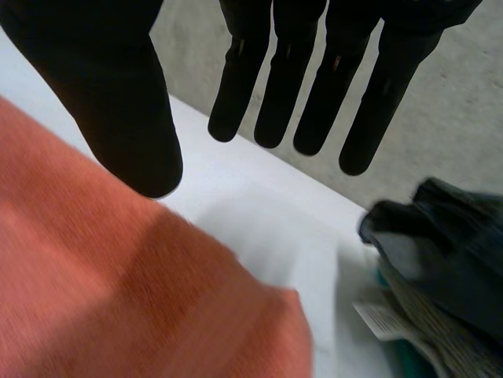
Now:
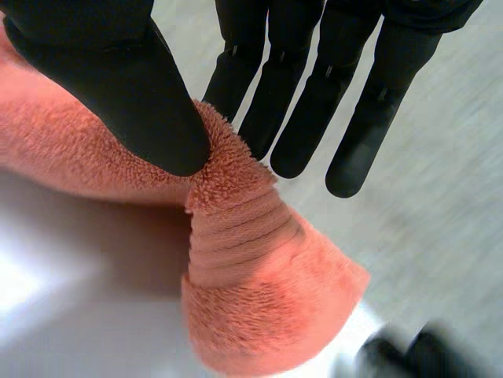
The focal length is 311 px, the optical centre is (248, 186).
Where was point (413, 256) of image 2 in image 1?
[402, 135]
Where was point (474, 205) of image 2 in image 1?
[452, 60]
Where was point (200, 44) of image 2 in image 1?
out of view
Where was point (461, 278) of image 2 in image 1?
[455, 142]
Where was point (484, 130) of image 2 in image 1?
out of view
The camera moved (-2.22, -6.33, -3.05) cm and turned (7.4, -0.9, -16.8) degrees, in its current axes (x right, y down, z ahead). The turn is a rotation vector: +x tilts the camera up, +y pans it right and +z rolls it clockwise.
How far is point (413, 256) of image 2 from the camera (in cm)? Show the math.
Same point in image 1: (402, 135)
Lens distortion: small
Without the rotation = (402, 135) rotated by (-7.4, 0.9, 16.8) degrees = (410, 222)
Shift in y = 222 − 256 = -34 px
Pixels from centre = 222 − 186 = 36 px
Depth = (focal length × move down − pixels from centre × move ahead) / shift = (311 × (-6.33) − 36 × (-3.05)) / (-34) = (-1968.63 − (-109.8)) / (-34) = -1858.83 / (-34) = 54.7 cm
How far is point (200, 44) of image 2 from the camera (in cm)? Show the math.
Same point in image 1: out of view, so can't triangulate
Depth by eye ≈ 64.4 cm
